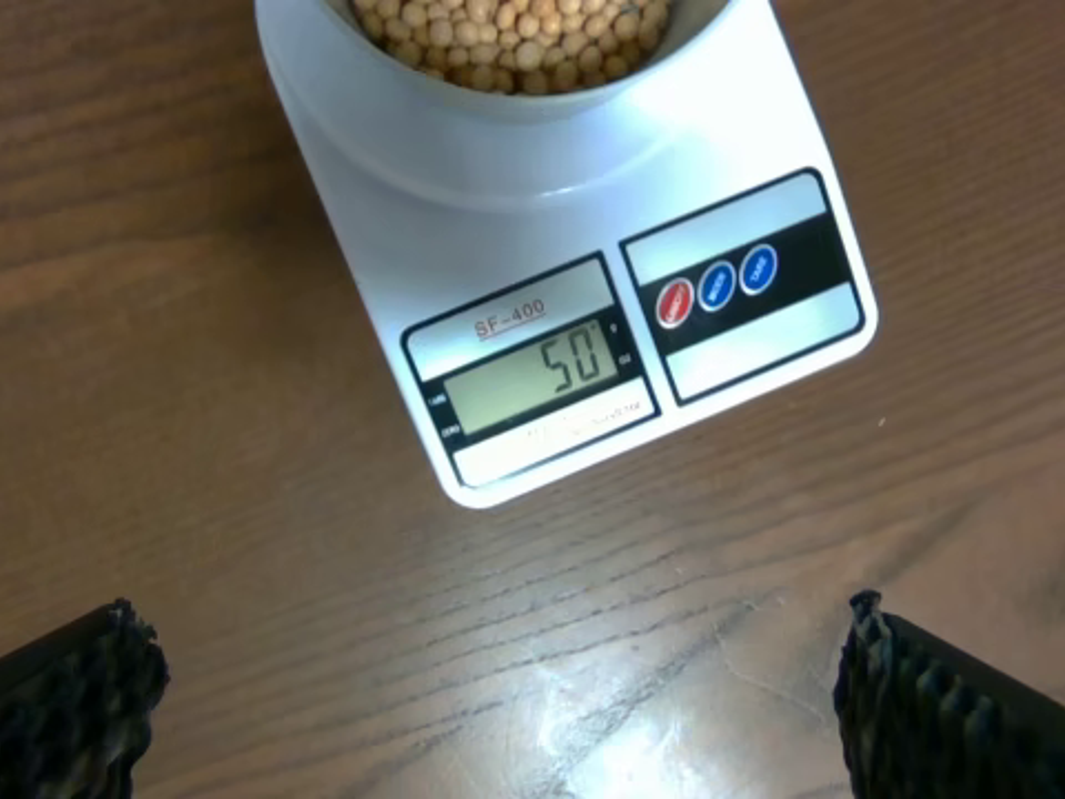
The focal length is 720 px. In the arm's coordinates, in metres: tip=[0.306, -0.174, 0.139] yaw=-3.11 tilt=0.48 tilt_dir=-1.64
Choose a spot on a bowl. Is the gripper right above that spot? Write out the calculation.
Bowl: pixel (520, 109)
Where the gripper would land: (475, 511)
Error right in the image ≈ 0.009 m
Error up in the image ≈ 0.109 m
Image right, in the arm's axes = (cos(yaw), sin(yaw)) = (cos(-3.11), sin(-3.11)) = (-1.000, -0.032)
Image up, in the arm's axes = (-sin(yaw), cos(yaw)) = (0.032, -1.000)
Move = error right × image right + error up × image up = 0.009 × (-1.000, -0.032) + 0.109 × (0.032, -1.000) = (-0.006, -0.109) m
New position = tip + move = (0.306, -0.174) + (-0.006, -0.109) = (0.300, -0.283) m
Distance to move = √((-0.006)² + (-0.109)²) = 0.109 m
Lined up (within 0.02 m)? 0.109 ≥ 0.02, so no
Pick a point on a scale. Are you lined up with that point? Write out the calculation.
Scale: pixel (764, 156)
Where the gripper would land: (475, 511)
Error right in the image ≈ 0.088 m
Error up in the image ≈ 0.113 m
Image right, in the arm's axes = (cos(yaw), sin(yaw)) = (cos(-3.11), sin(-3.11)) = (-1.000, -0.032)
Image up, in the arm's axes = (-sin(yaw), cos(yaw)) = (0.032, -1.000)
Move = error right × image right + error up × image up = 0.088 × (-1.000, -0.032) + 0.113 × (0.032, -1.000) = (-0.084, -0.116) m
New position = tip + move = (0.306, -0.174) + (-0.084, -0.116) = (0.222, -0.290) m
Distance to move = √((-0.084)² + (-0.116)²) = 0.143 m
Lined up (within 0.02 m)? 0.143 ≥ 0.02, so no
